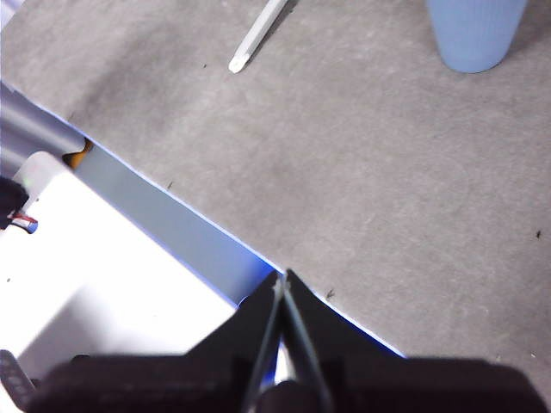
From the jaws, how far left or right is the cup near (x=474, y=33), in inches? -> Just about 5.7 inches to the right.
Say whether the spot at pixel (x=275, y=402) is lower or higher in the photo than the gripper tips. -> The spot at pixel (x=275, y=402) is lower in the photo.
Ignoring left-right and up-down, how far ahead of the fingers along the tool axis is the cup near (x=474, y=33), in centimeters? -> 20.4 centimeters or so.
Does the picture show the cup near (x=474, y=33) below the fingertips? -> No.
